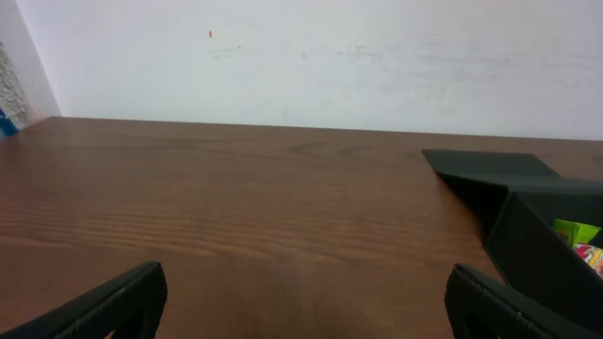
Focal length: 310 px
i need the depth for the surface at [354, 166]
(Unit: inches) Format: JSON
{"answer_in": 19.0}
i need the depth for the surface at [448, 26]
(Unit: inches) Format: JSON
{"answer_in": 19.9}
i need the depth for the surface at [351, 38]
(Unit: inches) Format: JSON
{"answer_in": 20.6}
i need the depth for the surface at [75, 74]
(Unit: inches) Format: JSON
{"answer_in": 22.9}
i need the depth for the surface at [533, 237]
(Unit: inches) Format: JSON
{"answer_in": 10.6}
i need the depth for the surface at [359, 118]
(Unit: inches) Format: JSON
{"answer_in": 23.6}
